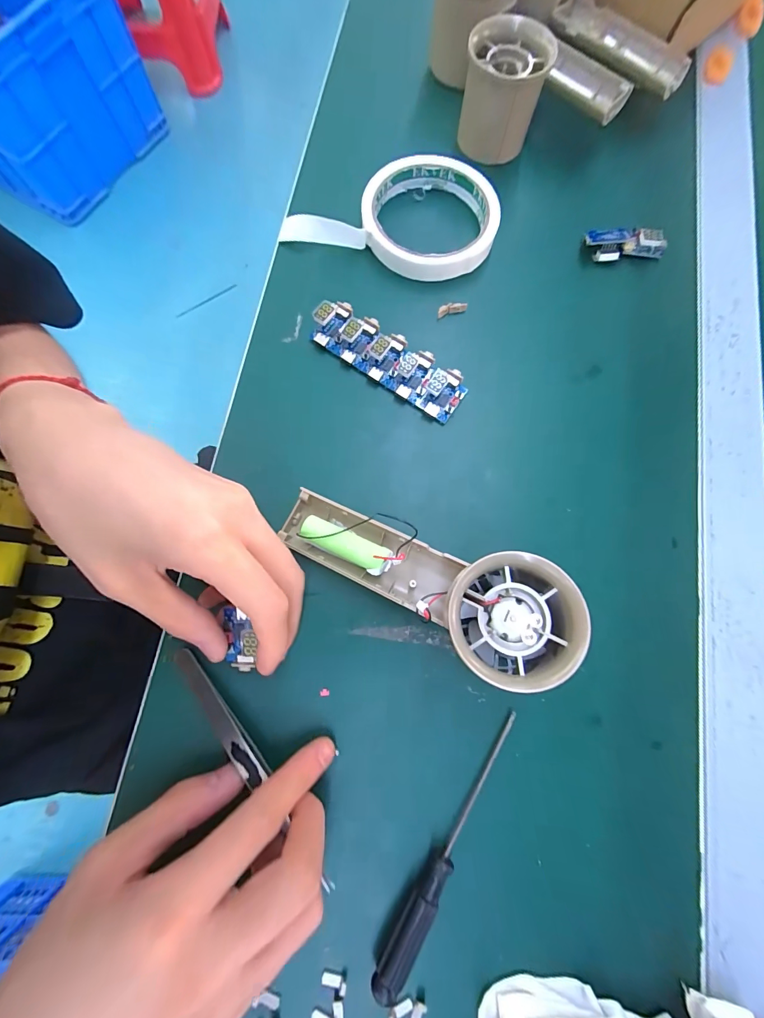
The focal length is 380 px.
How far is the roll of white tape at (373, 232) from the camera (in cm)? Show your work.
Opposite edges: (289, 216), (476, 269)
Physical size ≈ 13.8 cm
Size in pixels = √((476 − 289)² + (269 − 216)²) = 194 px
Distance = focal length × physical size ÷ size in pixels = 380 × 13.8 ÷ 194 = 27.0 cm
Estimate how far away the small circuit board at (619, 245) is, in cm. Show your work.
Opposite edges: (583, 248), (666, 242)
Physical size ≈ 5.9 cm
Size in pixels = √((666 − 583)² + (248 − 242)²) = 83 px
Distance = focal length × physical size ÷ size in pixels = 380 × 5.9 ÷ 83 = 27.0 cm
